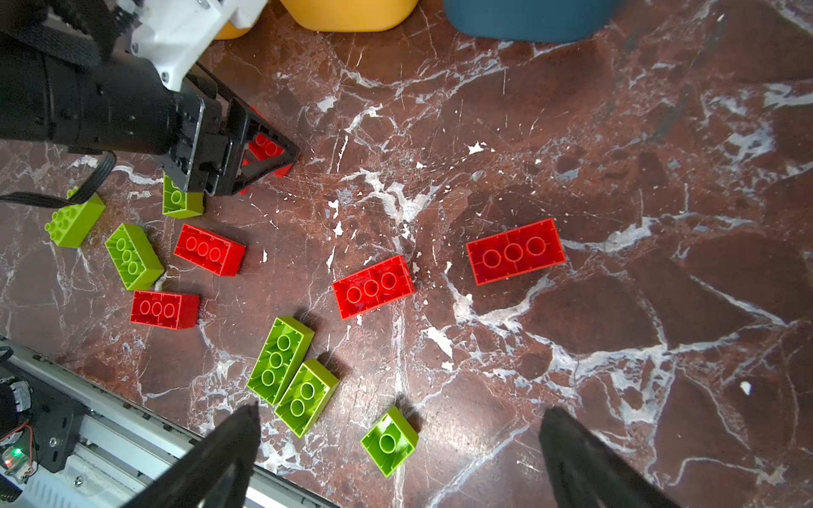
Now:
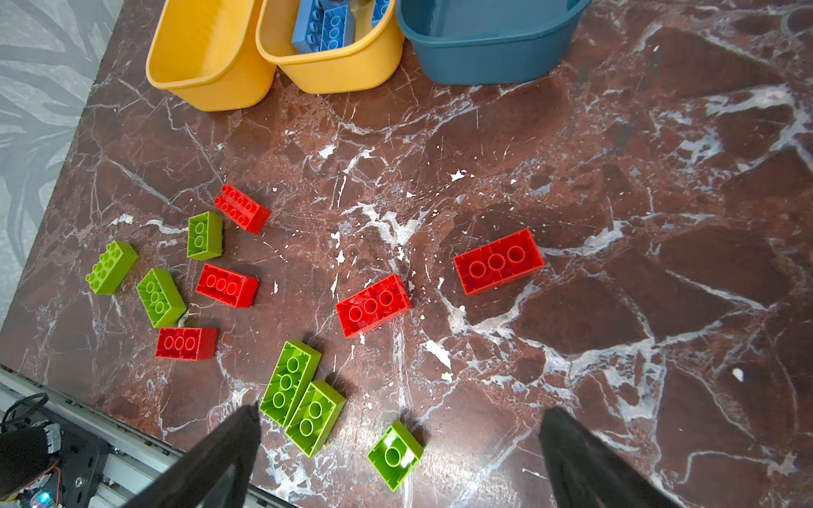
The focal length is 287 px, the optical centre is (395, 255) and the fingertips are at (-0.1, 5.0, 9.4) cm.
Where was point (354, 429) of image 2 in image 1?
[347, 410]
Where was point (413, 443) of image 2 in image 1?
[409, 430]
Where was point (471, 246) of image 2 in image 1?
[484, 231]
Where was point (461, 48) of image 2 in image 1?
out of view
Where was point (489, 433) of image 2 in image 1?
[486, 425]
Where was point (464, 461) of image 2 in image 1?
[458, 450]
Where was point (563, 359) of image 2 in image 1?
[570, 358]
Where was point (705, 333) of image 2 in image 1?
[719, 344]
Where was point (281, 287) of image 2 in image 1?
[271, 256]
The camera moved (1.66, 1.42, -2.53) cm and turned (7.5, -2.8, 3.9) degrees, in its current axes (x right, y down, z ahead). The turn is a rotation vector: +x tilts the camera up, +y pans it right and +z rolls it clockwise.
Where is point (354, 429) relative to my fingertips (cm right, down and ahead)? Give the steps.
Match in image 1: (347, 410)
Lens distortion: small
Without the rotation = (347, 410) rotated by (-7.5, 2.8, -3.9) degrees = (371, 464)
Disparity in y = 464 - 429 = 35 px
Pixels from centre = 464 - 255 = 209 px
Depth = (focal length * move down - pixels from centre * move ahead) / disparity = (287 * 1.42 - 209 * (-2.53)) / 35 = (407.54 - (-528.77)) / 35 = 936.31 / 35 = 26.8 cm
Right of the camera ~ -3.8 cm
Down from the camera ~ 15.1 cm
From the fingertips = (right, down, depth) - fingertips = (-3.8, 15.1, 26.8) - (-0.1, 5.0, 9.4) = (-3.7, 10.1, 17.4) cm
Would closing now pinch that exact spot? no
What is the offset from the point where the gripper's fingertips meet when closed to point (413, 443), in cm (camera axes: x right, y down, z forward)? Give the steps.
Match in image 1: (409, 430)
Lens distortion: small
Without the rotation = (409, 430) rotated by (-7.5, 2.8, -3.9) degrees = (440, 485)
Disparity in y = 485 - 443 = 42 px
Pixels from centre = 485 - 255 = 230 px
Depth = (focal length * move down - pixels from centre * move ahead) / disparity = (287 * 1.42 - 230 * (-2.53)) / 42 = (407.54 - (-581.9)) / 42 = 989.44 / 42 = 23.6 cm
Right of the camera ~ 1.5 cm
Down from the camera ~ 14.5 cm
From the fingertips = (right, down, depth) - fingertips = (1.5, 14.5, 23.6) - (-0.1, 5.0, 9.4) = (1.6, 9.5, 14.2) cm
Would closing now pinch that exact spot? no
